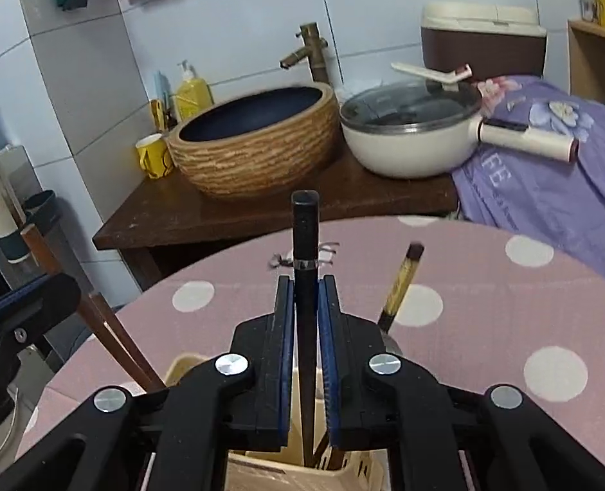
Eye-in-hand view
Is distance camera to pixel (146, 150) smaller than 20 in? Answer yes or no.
No.
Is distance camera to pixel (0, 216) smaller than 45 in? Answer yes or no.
Yes.
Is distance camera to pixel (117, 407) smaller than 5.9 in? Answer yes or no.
Yes.
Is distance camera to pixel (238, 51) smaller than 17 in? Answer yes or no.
No.
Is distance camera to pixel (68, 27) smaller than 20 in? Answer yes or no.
No.
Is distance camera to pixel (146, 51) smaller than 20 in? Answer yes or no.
No.
